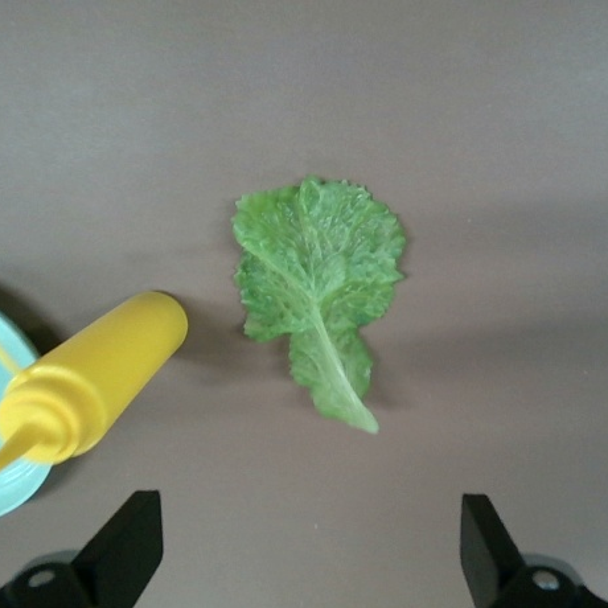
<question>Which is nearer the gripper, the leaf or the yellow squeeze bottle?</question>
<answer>The yellow squeeze bottle — that one's closer.</answer>
